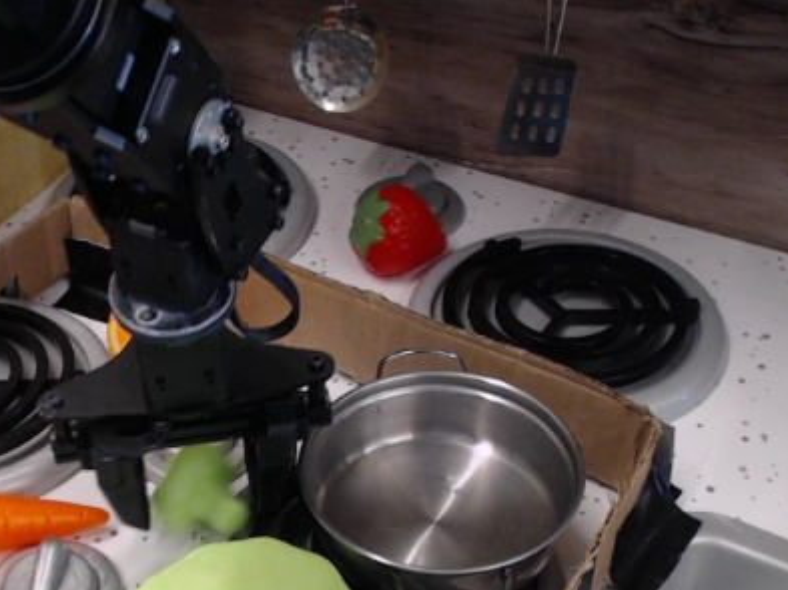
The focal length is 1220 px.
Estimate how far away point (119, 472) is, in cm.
42.8
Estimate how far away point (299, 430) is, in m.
0.423
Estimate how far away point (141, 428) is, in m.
0.430
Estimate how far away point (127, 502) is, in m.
0.443
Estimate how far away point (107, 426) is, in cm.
42.3
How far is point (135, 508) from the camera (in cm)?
44.7
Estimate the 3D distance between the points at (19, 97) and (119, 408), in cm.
16.4
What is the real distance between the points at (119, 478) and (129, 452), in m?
0.011
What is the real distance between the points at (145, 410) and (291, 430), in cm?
5.2
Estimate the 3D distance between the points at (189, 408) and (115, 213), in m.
0.080
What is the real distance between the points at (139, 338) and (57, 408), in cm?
4.8
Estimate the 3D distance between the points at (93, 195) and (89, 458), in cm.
10.1
